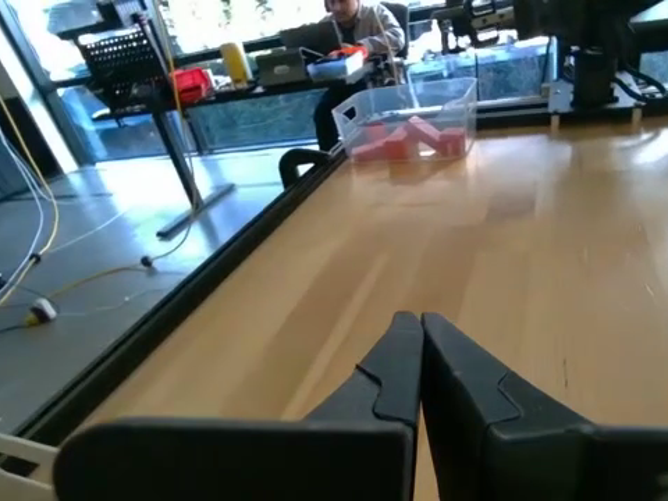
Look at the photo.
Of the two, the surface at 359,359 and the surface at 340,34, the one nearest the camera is the surface at 359,359.
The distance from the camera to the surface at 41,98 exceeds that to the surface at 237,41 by 2.20 metres.
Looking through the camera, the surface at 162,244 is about 2.85 metres away.
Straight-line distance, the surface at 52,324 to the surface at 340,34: 2.07 metres.
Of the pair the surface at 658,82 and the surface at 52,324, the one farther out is the surface at 52,324.
